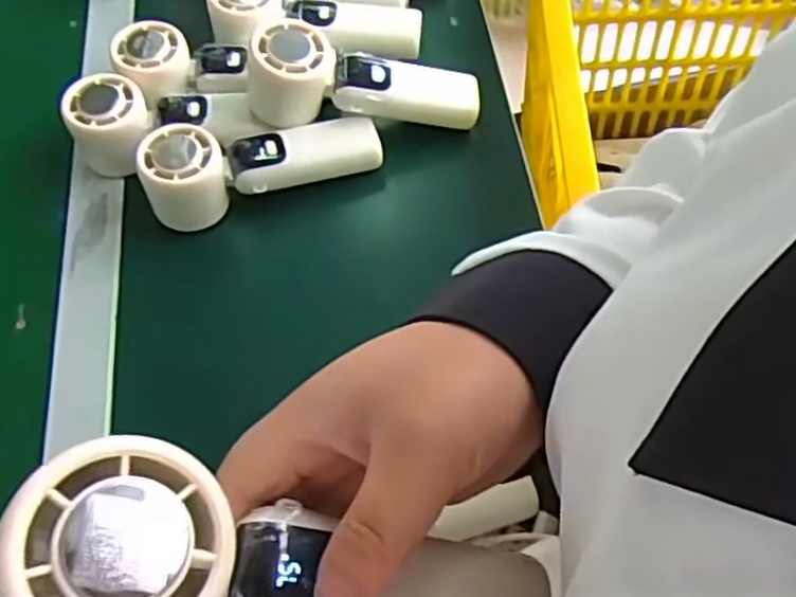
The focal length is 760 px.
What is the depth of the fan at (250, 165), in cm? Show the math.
Edge pixels: (147, 198), (371, 120)
Actual size ≈ 17.0 cm
Apparent size = √((371 − 147)² + (198 − 120)²) = 237 px
Distance = focal length × actual size / apparent size = 760 × 17.0 / 237 = 54.5 cm
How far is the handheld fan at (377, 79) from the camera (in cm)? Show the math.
Edge pixels: (248, 78), (477, 79)
Actual size ≈ 16.6 cm
Apparent size = √((477 − 248)² + (79 − 78)²) = 229 px
Distance = focal length × actual size / apparent size = 760 × 16.6 / 229 = 55.1 cm
